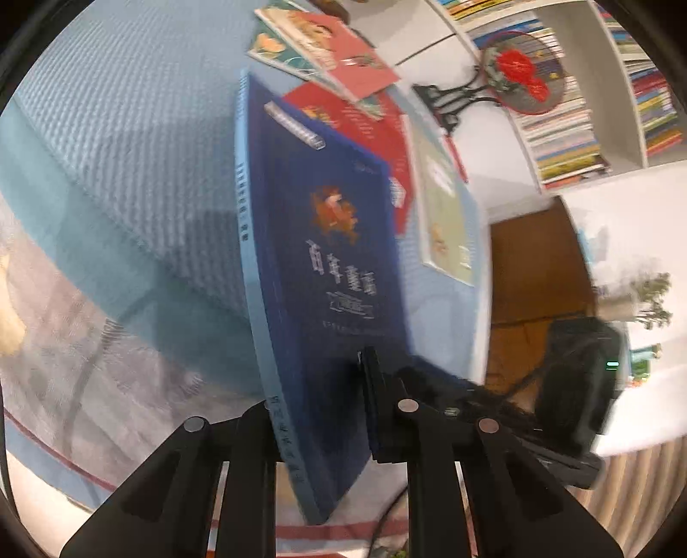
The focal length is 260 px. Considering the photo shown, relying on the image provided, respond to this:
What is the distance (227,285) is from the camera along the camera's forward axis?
4.89 inches

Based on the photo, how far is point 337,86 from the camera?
209 mm

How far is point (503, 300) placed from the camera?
51.6 cm

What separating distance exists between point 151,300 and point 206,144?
9.2 cm

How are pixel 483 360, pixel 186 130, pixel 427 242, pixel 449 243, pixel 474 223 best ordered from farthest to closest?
pixel 474 223 > pixel 483 360 > pixel 449 243 > pixel 427 242 > pixel 186 130

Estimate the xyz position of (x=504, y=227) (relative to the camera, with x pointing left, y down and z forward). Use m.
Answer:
(-0.472, -0.169, 0.643)

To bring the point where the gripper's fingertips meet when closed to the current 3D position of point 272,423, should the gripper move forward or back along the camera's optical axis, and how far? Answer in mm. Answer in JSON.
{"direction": "back", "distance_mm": 63}

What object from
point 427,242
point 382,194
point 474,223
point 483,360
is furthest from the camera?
point 474,223

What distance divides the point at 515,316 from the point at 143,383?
59.9cm

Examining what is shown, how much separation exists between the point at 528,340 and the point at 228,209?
621mm

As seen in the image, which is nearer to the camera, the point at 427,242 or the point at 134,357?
the point at 134,357

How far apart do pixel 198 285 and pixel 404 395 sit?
103mm

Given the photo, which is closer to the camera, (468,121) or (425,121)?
(425,121)

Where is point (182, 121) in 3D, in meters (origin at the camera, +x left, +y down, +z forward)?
(0.093, -0.097, 0.112)

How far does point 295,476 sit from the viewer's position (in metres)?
0.06

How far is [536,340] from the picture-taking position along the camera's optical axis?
468 mm

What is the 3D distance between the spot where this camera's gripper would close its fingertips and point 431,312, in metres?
0.16

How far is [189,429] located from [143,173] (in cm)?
11.9

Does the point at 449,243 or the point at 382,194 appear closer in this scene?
the point at 382,194

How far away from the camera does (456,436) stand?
0.06 m

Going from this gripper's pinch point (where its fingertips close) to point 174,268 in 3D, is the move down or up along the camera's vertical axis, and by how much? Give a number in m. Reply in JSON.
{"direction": "up", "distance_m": 0.043}

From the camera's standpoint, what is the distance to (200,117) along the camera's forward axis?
0.12m

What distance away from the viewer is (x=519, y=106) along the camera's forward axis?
1.245 feet

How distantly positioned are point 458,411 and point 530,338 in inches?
20.17

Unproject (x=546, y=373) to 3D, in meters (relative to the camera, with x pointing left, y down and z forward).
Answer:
(-0.159, 0.067, 0.150)

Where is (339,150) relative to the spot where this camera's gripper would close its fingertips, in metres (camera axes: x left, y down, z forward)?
(0.001, -0.136, 0.049)

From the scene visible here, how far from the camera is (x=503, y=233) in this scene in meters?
0.64
